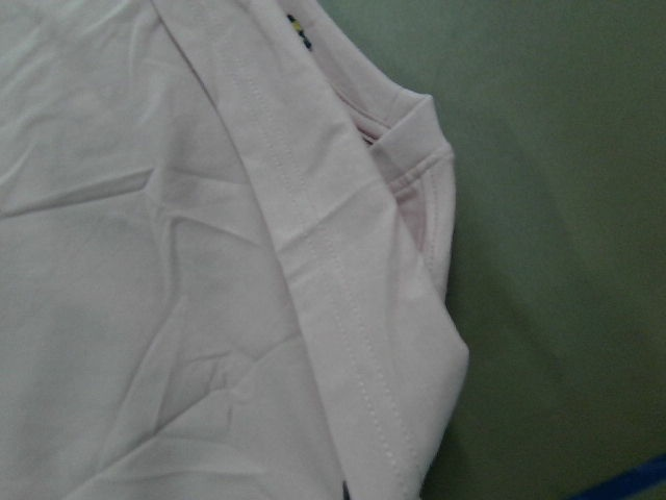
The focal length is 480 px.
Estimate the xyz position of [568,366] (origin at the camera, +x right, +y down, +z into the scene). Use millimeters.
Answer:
(92, 46, 189)

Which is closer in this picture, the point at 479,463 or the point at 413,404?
the point at 413,404

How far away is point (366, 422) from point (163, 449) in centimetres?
10.1

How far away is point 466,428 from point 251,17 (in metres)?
0.19

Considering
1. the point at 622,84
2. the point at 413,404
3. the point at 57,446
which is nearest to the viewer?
the point at 413,404

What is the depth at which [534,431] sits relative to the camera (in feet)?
0.62

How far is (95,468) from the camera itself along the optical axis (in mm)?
207

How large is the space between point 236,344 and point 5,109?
0.459ft

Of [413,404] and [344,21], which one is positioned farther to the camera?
[344,21]

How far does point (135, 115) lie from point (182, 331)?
0.306 feet

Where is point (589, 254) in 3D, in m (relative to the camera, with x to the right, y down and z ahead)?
(0.100, 0.002, 0.188)

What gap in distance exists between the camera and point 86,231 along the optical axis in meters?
0.21

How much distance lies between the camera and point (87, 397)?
21.0 cm

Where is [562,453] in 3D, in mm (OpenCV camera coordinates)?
(90, 81, 189)

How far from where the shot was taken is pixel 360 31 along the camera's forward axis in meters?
0.19

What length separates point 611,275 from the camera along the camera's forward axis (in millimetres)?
187

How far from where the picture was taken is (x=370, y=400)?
153 millimetres

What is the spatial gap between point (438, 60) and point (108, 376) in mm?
192

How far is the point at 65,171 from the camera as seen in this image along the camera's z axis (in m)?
0.20

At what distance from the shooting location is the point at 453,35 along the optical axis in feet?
0.63

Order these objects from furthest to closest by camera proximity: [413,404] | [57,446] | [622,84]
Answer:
[57,446] → [622,84] → [413,404]

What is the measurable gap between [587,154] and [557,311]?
6.2cm
